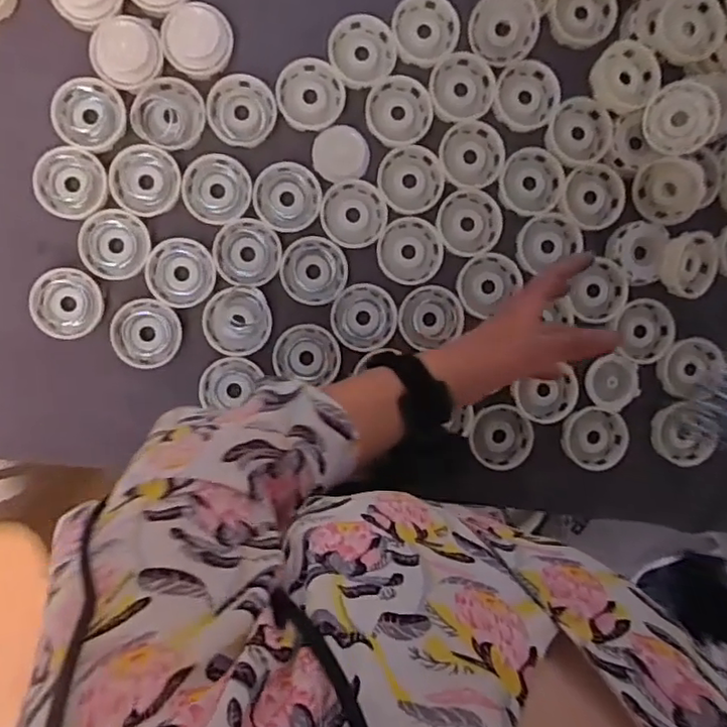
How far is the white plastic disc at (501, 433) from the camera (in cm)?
64.5
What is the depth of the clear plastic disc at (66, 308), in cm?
58.5
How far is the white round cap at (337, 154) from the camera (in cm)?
59.9
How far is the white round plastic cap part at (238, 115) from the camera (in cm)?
58.8
